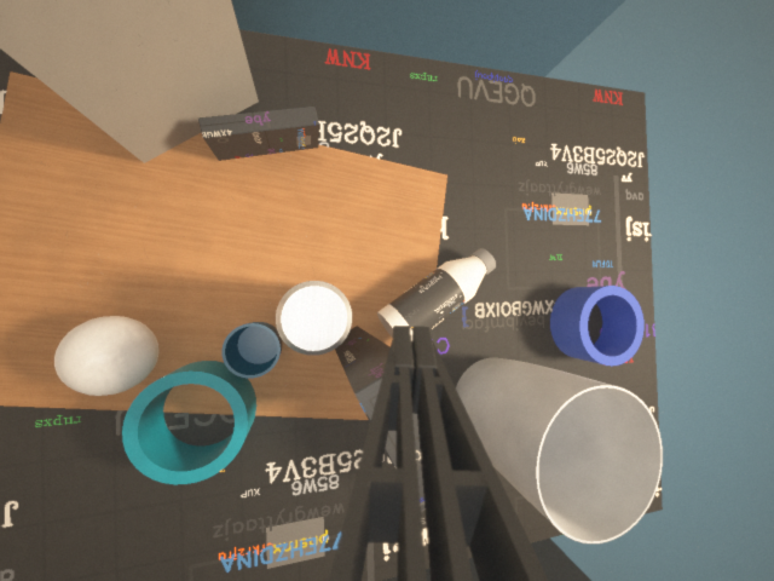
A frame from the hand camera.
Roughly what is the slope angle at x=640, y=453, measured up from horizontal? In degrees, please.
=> 90 degrees.
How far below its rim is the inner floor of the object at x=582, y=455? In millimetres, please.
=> 153 mm.
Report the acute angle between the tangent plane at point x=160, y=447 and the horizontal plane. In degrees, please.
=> 90 degrees.
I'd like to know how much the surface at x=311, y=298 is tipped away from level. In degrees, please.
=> 0 degrees.
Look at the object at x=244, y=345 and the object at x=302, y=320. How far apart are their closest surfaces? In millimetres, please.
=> 14 mm.
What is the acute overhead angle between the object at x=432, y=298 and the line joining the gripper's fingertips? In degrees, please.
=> 38 degrees.
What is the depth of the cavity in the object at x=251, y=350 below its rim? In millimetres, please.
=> 43 mm.
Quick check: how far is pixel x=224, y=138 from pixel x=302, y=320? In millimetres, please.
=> 199 mm.
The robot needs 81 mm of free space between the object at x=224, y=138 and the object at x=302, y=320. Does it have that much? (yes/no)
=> Yes.
